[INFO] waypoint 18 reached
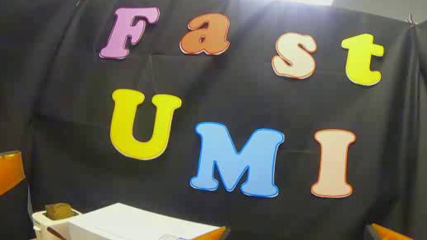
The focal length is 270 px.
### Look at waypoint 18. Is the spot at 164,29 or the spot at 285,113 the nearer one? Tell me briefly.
Closer: the spot at 285,113

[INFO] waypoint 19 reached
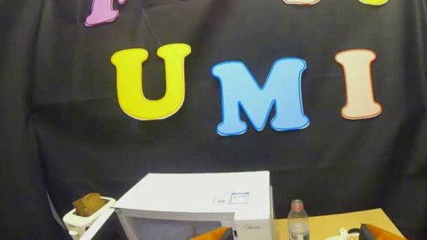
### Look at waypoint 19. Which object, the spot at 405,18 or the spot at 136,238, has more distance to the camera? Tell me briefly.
That's the spot at 405,18.

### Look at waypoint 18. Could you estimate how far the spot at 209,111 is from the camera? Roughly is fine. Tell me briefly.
That's 1.04 meters.

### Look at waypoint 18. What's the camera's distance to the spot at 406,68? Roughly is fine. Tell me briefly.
Depth: 0.91 meters.

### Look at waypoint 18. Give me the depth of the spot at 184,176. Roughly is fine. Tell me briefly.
Close to 1.01 meters.

